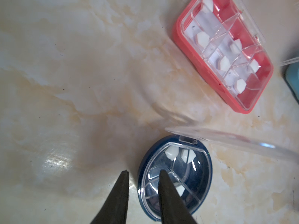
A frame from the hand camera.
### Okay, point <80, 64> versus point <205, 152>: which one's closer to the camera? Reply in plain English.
Between point <80, 64> and point <205, 152>, the one closer to the camera is point <80, 64>.

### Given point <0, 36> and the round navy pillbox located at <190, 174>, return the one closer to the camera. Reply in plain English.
Of point <0, 36> and the round navy pillbox located at <190, 174>, the lower depth value goes to point <0, 36>.

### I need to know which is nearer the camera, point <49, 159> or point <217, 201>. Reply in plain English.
Between point <49, 159> and point <217, 201>, the one that comes first in depth is point <49, 159>.

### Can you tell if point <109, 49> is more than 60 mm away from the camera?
Yes.

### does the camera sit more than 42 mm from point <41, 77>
Yes.

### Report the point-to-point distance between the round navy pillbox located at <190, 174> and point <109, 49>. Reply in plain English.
The distance of the round navy pillbox located at <190, 174> from point <109, 49> is about 127 mm.

